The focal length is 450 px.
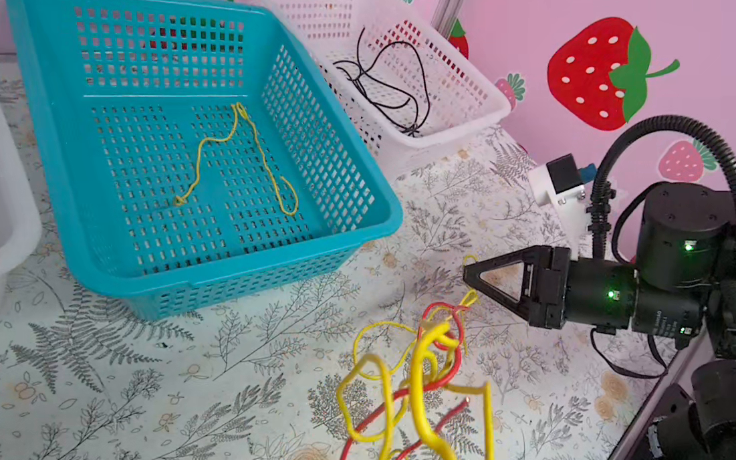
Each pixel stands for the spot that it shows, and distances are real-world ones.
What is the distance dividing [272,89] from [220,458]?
1.358 ft

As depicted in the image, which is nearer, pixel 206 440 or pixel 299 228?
pixel 206 440

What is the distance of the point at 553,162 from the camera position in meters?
0.386

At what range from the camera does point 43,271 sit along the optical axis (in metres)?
0.434

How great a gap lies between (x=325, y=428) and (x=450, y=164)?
0.426 meters

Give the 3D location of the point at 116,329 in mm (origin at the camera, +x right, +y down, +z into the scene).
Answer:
(-204, 78, 418)

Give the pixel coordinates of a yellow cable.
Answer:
(418,382)

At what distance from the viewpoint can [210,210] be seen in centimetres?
51.8

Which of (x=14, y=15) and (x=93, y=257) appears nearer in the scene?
(x=93, y=257)

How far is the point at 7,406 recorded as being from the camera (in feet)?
1.202

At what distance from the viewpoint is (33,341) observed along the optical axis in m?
0.396

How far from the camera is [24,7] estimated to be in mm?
472

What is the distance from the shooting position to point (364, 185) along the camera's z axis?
0.481 metres

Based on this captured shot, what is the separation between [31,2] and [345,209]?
0.337 meters

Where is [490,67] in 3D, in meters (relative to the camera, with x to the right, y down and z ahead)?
(0.254, -0.310, 0.898)

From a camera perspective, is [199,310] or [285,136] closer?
[199,310]

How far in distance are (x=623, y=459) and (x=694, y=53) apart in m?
0.546

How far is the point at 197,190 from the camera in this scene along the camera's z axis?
528 mm
